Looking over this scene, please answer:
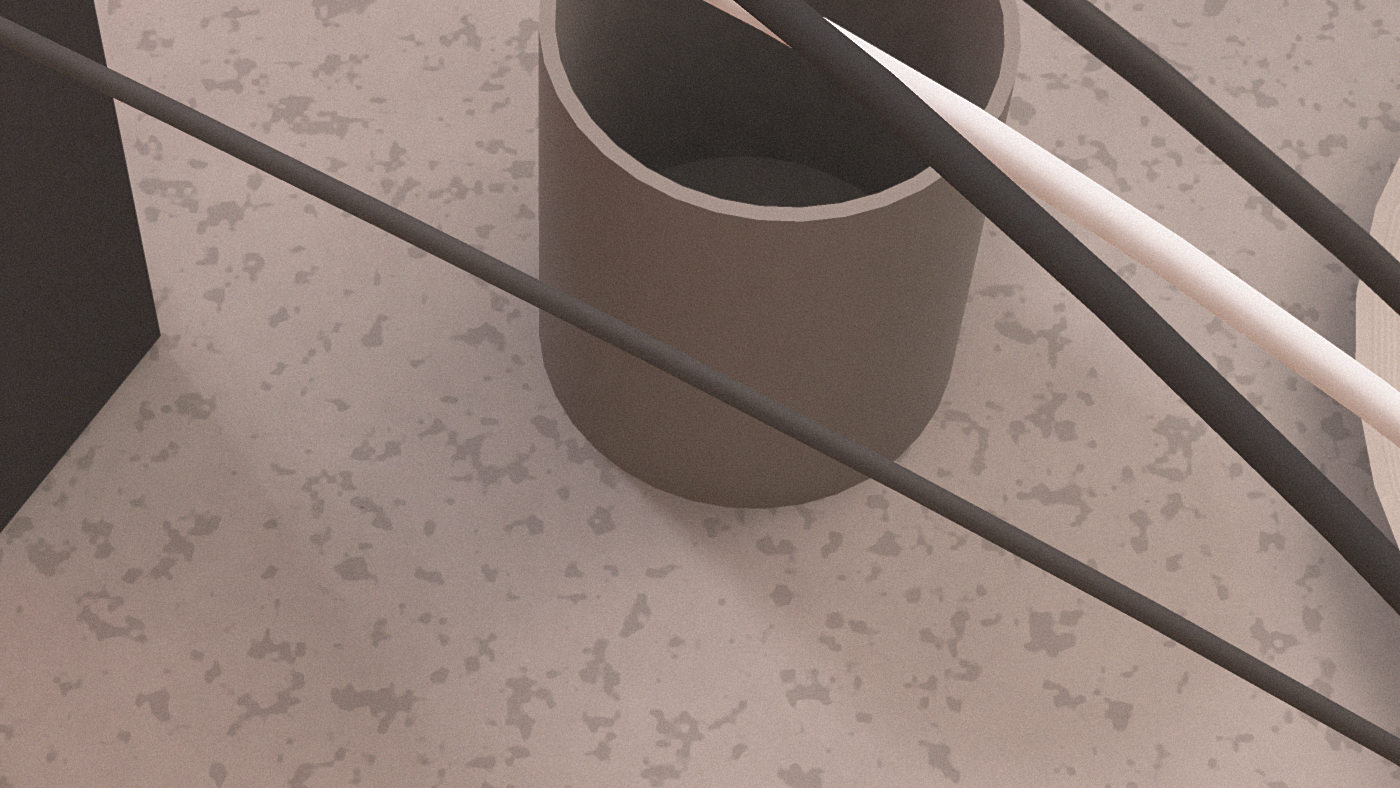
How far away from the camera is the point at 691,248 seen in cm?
55.9

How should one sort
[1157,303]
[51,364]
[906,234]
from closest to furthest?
[906,234] → [51,364] → [1157,303]

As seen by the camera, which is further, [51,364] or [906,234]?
[51,364]

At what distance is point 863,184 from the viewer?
67.3 centimetres

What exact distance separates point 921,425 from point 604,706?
0.091 meters

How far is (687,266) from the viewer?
56.5 cm

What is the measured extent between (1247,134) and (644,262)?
0.194 meters

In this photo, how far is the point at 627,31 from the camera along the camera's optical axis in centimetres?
62.3

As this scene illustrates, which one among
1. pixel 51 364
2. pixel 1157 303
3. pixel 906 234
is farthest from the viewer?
pixel 1157 303

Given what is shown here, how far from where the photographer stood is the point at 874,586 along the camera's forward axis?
63.0 cm

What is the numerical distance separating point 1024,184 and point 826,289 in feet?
0.634

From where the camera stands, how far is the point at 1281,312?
371 millimetres

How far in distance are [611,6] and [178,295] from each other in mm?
119

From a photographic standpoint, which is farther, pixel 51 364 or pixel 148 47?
pixel 148 47

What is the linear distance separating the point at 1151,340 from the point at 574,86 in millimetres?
318

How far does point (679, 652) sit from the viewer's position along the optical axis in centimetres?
62.0

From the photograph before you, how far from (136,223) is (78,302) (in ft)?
0.066

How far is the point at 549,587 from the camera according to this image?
0.626 meters

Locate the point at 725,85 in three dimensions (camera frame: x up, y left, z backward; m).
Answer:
(0.066, -0.005, -0.655)

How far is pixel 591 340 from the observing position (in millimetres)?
610

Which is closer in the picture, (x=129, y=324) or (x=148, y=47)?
(x=129, y=324)

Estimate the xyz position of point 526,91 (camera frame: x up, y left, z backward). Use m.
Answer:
(0.068, 0.039, -0.690)

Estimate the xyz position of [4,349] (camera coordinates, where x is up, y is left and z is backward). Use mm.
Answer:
(8, 133, -587)
